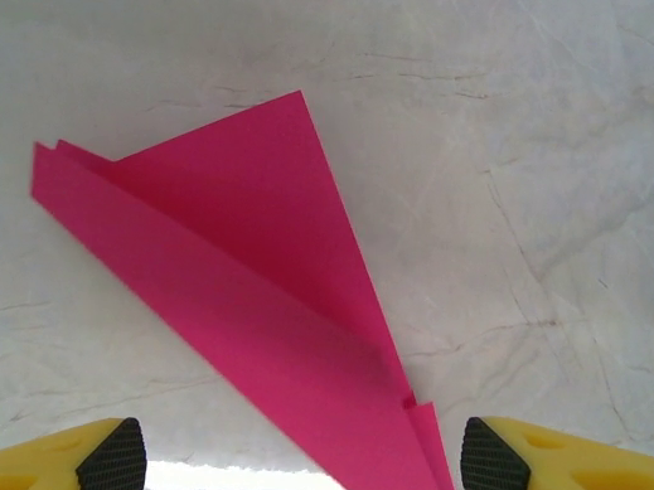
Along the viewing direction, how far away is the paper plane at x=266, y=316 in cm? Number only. 14.7
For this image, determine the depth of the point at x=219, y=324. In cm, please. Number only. 14.5
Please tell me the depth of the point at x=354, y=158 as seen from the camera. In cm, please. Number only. 15.3
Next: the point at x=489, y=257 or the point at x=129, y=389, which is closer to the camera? point at x=129, y=389
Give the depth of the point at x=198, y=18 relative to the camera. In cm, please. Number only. 13.8
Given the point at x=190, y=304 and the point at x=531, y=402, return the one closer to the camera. point at x=190, y=304
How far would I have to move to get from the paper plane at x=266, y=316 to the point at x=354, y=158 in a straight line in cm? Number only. 5.5
